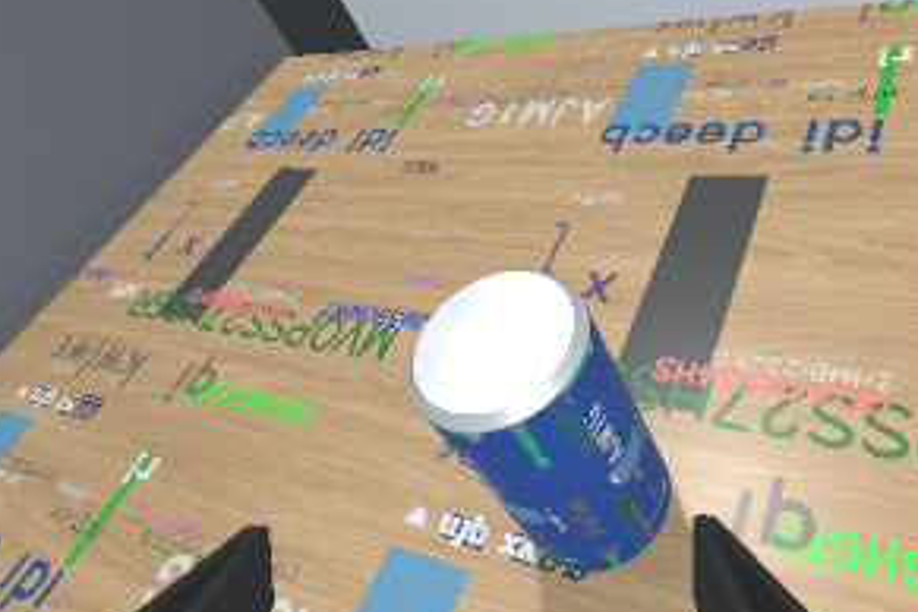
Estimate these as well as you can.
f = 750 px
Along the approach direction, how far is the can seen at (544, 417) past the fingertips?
122 millimetres
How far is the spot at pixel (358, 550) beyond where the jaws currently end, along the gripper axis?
233 millimetres
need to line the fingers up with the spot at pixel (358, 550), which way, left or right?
Left
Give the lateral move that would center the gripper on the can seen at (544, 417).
Right by 9 millimetres
